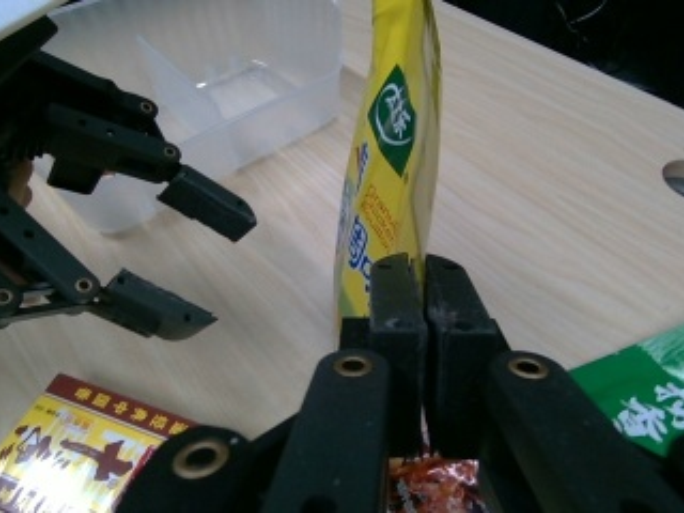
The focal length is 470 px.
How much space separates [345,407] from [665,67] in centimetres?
188.6

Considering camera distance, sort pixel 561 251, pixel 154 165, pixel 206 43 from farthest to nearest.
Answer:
pixel 206 43 > pixel 561 251 > pixel 154 165

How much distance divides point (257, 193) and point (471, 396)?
29.4 centimetres

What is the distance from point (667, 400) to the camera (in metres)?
0.227

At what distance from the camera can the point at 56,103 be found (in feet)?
0.620

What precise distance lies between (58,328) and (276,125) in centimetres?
19.8

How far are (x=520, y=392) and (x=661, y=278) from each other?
28.4cm

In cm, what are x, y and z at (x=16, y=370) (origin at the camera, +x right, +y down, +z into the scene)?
(-18.2, 6.4, 26.8)

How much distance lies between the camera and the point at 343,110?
410mm

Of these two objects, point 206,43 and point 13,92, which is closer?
point 13,92

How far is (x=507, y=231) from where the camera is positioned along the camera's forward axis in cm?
31.4

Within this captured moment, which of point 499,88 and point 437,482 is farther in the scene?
point 499,88

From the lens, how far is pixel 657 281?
0.282m

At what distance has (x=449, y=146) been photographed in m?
0.373

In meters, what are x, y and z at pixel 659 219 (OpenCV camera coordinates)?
(0.225, -0.027, 0.315)

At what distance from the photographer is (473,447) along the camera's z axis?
0.076m

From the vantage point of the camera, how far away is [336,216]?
329 millimetres
